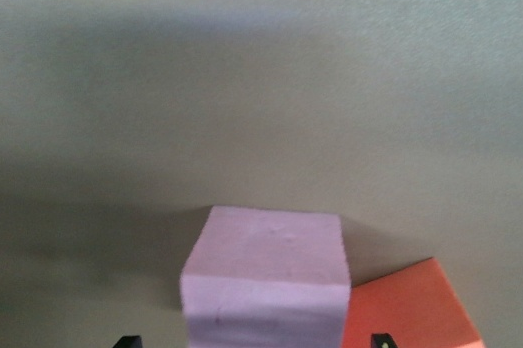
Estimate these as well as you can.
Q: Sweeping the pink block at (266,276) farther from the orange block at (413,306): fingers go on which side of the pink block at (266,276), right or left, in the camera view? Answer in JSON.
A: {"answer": "right"}
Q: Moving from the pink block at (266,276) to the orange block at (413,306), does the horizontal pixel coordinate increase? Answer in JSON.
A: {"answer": "yes"}
